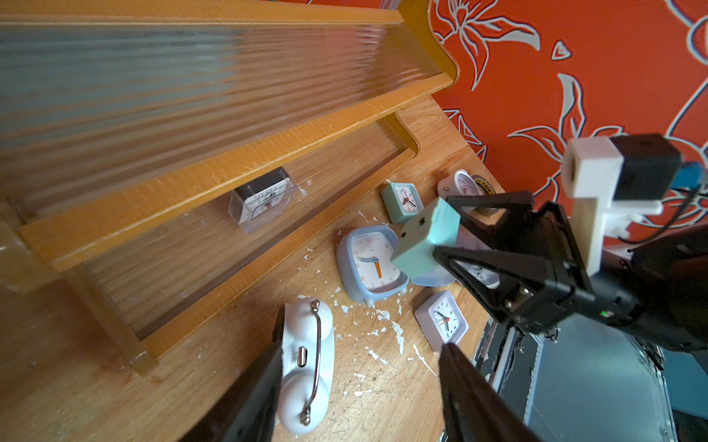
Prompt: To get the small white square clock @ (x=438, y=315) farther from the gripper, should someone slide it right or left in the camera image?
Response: right

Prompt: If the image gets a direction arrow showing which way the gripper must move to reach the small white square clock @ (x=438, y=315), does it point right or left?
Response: right

